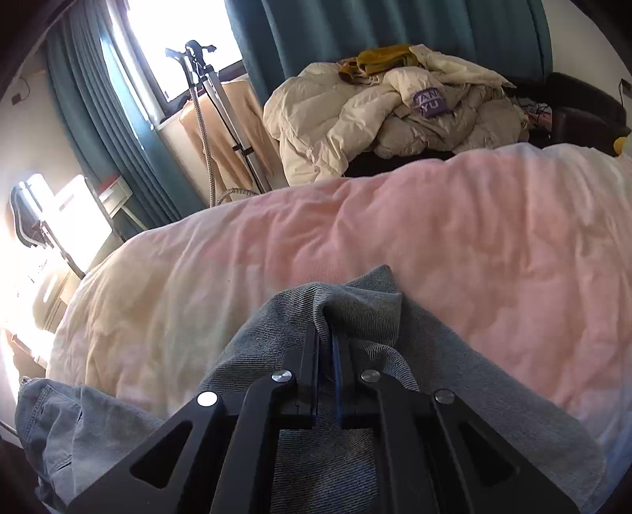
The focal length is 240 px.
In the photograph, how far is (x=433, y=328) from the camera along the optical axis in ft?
0.429

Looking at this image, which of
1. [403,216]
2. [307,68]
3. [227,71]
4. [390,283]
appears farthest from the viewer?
[227,71]

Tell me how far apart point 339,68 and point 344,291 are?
968 mm

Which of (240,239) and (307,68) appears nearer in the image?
(240,239)

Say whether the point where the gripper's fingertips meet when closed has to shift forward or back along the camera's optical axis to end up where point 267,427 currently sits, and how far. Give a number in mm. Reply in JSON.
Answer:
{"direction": "back", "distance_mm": 73}

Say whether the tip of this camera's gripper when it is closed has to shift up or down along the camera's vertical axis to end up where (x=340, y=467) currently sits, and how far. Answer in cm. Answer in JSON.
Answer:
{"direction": "down", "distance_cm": 5.7}

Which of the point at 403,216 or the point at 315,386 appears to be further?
the point at 403,216

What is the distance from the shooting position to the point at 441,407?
2.42 inches

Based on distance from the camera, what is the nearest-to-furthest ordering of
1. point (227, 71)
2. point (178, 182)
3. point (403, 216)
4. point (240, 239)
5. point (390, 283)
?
point (390, 283) < point (403, 216) < point (240, 239) < point (227, 71) < point (178, 182)

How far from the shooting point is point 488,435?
0.046 m

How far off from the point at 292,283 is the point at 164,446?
5.67 inches

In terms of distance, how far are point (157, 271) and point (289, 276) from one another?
0.547 ft

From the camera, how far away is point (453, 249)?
0.159 meters

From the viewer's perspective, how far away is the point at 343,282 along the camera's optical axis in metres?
0.169

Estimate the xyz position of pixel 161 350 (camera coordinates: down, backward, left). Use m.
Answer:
(0.075, -0.171, 0.142)

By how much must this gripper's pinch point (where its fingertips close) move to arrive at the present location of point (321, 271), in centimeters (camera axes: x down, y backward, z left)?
(-3.2, -5.0, 0.1)

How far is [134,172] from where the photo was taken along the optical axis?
1.051 meters

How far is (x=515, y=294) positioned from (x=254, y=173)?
3.275 ft

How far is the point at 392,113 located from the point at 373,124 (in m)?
0.088

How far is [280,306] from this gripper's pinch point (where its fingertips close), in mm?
28

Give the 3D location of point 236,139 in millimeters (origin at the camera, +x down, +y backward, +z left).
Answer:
(-510, -847, 344)

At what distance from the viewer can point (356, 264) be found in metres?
0.173

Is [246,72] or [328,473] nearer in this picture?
[328,473]

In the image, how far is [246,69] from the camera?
0.770 metres

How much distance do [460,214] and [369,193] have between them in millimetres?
87

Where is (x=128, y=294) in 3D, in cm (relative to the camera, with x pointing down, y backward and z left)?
(3.4, -21.4, 22.4)

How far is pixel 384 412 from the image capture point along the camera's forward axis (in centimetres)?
6.1
